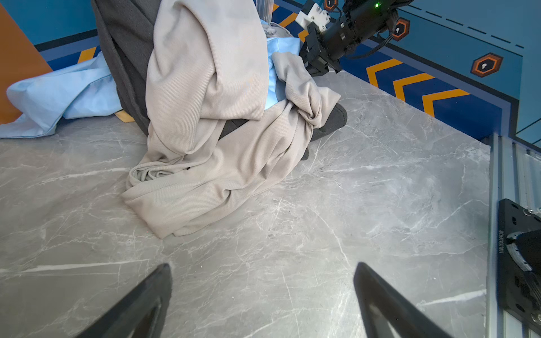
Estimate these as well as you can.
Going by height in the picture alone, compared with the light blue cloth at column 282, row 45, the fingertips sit lower.
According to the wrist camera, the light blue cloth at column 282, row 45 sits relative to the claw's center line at 12.1 centimeters up.
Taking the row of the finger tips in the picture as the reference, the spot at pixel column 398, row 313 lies below it.
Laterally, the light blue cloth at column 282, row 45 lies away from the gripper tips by 4.2 centimeters to the right.
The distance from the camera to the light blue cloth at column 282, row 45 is 38.8 centimeters.
